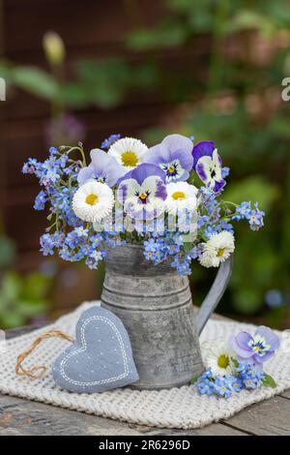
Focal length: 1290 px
Query: how far the metal jug at pixel [159, 316] from the twine string at pixel [38, 368]
[inches] Digits only.
Result: 4.6
Query: Camera distance of the twine string in inches? Digits only.
Result: 41.5
Query: What's the distance to the metal jug from the camera position in inches? Digits only.
Result: 39.9
Query: What distance is the grey fabric heart from the camera at in inches? Digits only.
Result: 39.8
Query: Depth reading at point [188, 317] in inches? Digits only.
Result: 40.6
Query: How far apart are the grey fabric heart at pixel [97, 355] and point [164, 379] in real space, point to point in inches? Digits only.
Result: 2.3
